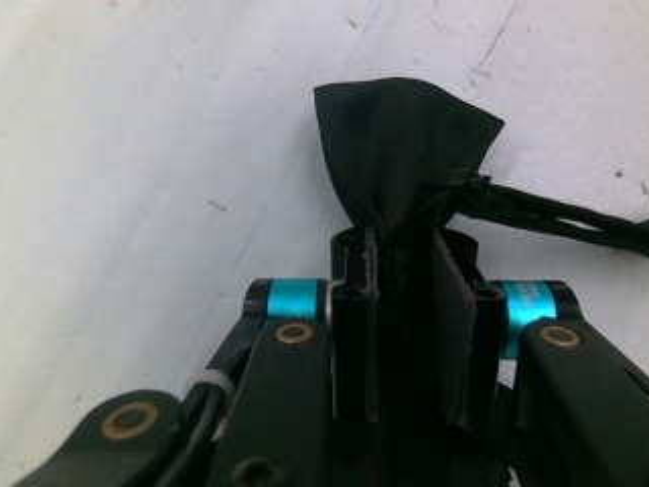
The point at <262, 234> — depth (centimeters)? 12 centimeters
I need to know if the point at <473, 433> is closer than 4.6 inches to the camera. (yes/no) Yes
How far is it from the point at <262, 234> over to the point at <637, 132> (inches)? 4 inches
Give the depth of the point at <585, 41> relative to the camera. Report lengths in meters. 0.12 meters
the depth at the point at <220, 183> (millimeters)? 121 millimeters
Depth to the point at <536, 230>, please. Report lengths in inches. 3 inches
